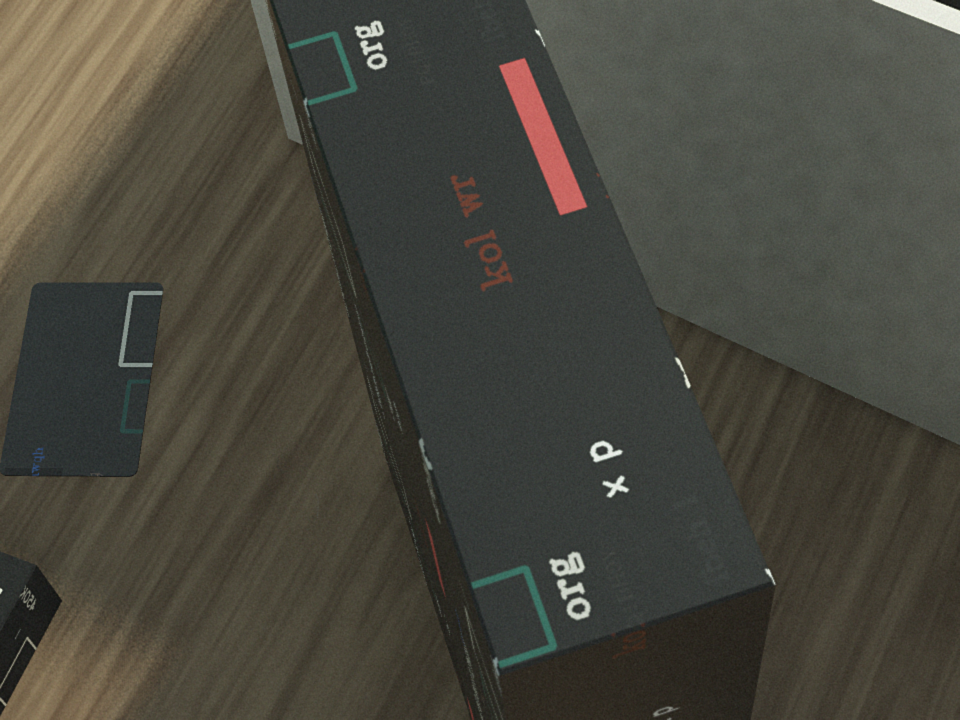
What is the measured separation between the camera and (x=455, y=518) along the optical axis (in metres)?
0.38

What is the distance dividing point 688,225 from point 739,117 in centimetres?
7.7

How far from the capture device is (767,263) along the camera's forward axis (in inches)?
26.01

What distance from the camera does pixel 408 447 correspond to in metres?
0.46

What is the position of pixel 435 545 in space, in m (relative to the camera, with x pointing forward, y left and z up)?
(0.480, 0.011, -0.048)

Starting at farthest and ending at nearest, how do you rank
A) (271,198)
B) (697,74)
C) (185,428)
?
(271,198) > (185,428) > (697,74)

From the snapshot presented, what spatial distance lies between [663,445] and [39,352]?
1.358 feet

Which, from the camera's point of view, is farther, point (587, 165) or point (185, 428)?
point (185, 428)

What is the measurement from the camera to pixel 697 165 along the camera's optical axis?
0.63 metres

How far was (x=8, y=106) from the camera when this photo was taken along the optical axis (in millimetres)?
802

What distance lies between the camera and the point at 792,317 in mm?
682

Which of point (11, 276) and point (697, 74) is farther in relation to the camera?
point (11, 276)

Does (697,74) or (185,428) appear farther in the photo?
(185,428)

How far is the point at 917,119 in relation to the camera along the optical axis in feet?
1.81

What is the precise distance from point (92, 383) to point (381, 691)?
0.569ft

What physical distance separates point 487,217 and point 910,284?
251mm

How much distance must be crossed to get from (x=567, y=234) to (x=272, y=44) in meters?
0.34

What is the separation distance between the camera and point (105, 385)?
2.401ft

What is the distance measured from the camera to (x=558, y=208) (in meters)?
0.42

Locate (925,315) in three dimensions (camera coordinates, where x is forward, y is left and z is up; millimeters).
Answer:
(634, -151, 15)

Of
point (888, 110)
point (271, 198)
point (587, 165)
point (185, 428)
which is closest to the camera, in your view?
point (587, 165)

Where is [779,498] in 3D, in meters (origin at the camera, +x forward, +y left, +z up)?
(0.690, -0.111, -0.051)

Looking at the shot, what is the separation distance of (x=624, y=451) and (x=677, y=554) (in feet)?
0.08
